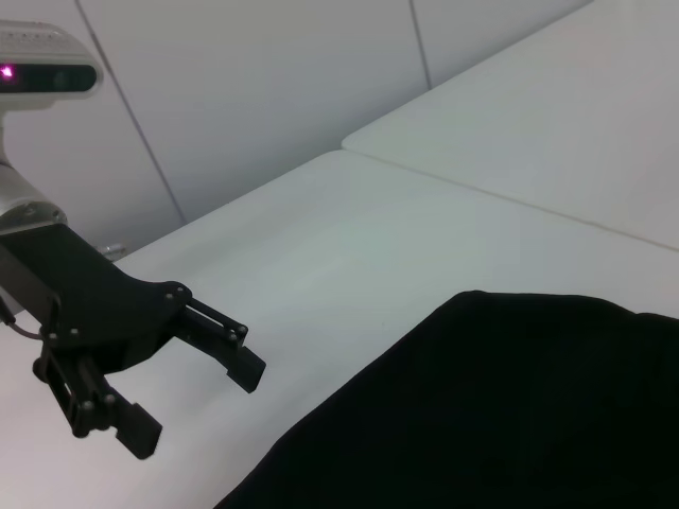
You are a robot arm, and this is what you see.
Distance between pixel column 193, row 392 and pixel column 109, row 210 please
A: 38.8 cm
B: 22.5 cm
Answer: A
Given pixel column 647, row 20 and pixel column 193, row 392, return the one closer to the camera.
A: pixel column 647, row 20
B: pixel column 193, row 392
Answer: B
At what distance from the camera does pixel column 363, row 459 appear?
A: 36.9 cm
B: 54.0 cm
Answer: A
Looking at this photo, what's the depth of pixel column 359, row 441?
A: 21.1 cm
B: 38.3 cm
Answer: B
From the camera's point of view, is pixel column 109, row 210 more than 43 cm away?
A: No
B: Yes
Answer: B
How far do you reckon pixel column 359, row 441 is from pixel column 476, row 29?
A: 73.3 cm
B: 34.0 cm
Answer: A
